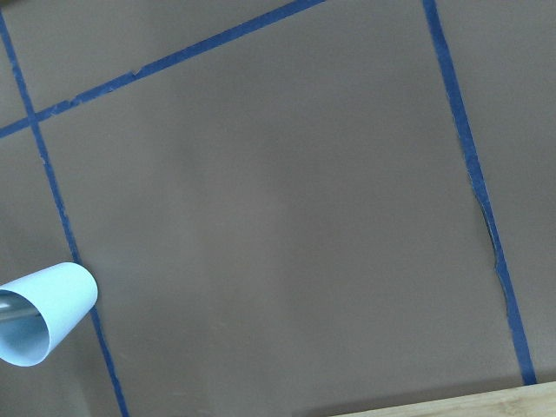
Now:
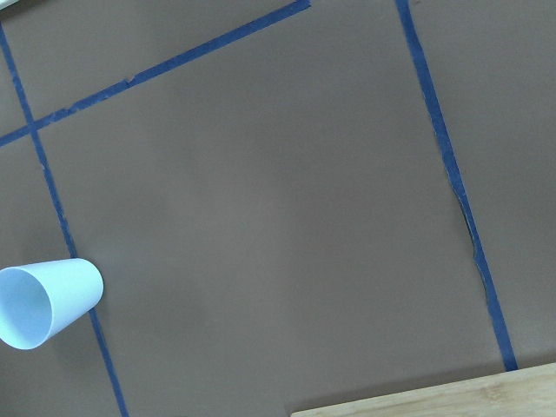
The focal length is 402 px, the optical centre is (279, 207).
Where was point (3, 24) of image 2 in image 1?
[4, 10]
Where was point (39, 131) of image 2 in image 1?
[40, 124]
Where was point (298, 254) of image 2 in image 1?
[310, 259]
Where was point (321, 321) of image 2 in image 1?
[332, 328]
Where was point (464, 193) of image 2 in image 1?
[487, 199]
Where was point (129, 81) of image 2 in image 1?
[136, 73]
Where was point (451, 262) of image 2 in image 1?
[471, 271]
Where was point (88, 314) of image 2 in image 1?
[88, 315]
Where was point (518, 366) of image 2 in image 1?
[537, 380]
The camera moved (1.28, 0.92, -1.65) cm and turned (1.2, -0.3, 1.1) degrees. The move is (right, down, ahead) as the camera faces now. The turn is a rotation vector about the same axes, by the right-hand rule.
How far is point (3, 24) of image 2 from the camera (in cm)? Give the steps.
In image 1: (4, 10)
Lens distortion: small
With the camera's turn undone = (4, 10) rotated by (-1.2, 0.3, -1.1) degrees = (6, 26)
Shift in x = 6 - 3 = 3 px, too small to triangulate
Depth ≈ 43.3 cm
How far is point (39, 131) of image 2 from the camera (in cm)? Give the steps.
In image 1: (40, 124)
Lens distortion: small
With the camera's turn undone = (40, 124) rotated by (-1.2, 0.3, -1.1) degrees = (42, 138)
Shift in y = 138 - 131 = 7 px, too small to triangulate
Depth ≈ 43.6 cm
